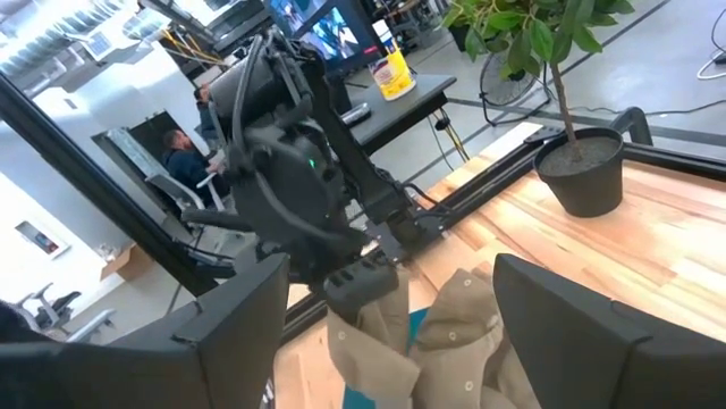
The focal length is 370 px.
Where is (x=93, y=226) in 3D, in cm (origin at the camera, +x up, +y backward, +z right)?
(-25.7, -488.9, -358.8)

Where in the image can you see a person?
(182, 153)

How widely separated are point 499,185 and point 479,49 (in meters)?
0.36

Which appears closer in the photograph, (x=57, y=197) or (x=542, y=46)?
(x=542, y=46)

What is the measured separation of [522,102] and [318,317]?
2.97m

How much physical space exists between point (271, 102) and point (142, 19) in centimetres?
545.3

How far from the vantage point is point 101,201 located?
56.8 centimetres

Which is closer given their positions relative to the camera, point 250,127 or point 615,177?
point 250,127

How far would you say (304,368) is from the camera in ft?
2.14

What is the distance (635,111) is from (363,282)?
2.124 feet

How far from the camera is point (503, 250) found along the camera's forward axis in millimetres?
612

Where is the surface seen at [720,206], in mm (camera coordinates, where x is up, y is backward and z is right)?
(2, -464, 462)

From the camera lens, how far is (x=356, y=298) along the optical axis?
0.946 feet

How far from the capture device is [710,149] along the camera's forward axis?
1.75 meters

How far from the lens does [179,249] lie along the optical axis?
633 millimetres

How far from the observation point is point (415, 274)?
689mm

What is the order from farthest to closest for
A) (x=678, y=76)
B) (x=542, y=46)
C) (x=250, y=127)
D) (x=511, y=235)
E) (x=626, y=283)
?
(x=678, y=76)
(x=511, y=235)
(x=626, y=283)
(x=542, y=46)
(x=250, y=127)

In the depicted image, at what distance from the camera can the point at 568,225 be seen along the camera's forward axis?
1.895 ft
